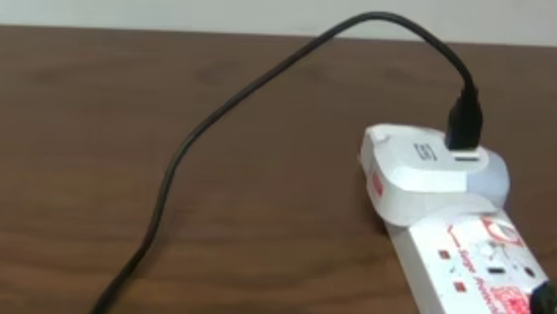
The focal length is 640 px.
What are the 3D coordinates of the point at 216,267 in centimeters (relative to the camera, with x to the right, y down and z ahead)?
(-3.4, 6.0, 34.6)

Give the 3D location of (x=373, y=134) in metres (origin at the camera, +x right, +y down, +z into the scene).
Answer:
(0.055, -0.014, 0.391)

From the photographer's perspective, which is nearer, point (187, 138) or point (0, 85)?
point (187, 138)

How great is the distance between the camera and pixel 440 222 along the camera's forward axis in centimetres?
35.3

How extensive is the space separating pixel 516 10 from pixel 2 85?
480 millimetres

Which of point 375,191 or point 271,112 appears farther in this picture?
point 271,112

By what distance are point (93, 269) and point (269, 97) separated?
22.9 centimetres

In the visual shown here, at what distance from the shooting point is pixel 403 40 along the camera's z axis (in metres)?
0.636

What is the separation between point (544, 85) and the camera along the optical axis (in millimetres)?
583

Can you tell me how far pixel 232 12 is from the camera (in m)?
0.608

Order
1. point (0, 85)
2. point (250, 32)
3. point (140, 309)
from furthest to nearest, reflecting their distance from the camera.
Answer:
point (250, 32), point (0, 85), point (140, 309)

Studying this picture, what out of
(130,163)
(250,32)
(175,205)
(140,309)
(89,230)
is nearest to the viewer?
(140,309)

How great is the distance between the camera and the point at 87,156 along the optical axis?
16.48 inches

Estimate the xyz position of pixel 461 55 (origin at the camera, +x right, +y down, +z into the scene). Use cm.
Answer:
(16.9, -9.6, 62.3)

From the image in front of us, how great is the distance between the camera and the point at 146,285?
0.328 metres

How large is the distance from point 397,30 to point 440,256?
348 millimetres

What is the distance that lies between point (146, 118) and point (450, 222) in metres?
0.228

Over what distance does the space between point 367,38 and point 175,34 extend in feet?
0.613

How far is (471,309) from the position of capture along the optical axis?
30.9 centimetres

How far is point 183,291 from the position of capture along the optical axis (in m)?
0.328

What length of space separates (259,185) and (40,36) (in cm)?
29.3

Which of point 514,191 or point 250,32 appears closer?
point 514,191

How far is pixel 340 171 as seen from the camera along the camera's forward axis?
43.6cm
